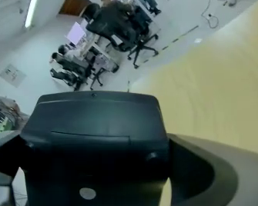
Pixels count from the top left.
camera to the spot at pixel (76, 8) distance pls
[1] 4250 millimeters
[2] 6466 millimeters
1
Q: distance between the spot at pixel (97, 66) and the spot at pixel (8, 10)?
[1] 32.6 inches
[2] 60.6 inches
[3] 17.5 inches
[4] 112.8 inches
4
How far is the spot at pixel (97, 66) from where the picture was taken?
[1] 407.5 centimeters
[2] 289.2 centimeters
2
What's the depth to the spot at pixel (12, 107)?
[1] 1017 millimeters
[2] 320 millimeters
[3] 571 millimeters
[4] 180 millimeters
1
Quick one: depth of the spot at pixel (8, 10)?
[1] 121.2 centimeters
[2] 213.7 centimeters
1
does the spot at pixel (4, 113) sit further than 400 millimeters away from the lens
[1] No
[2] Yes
2
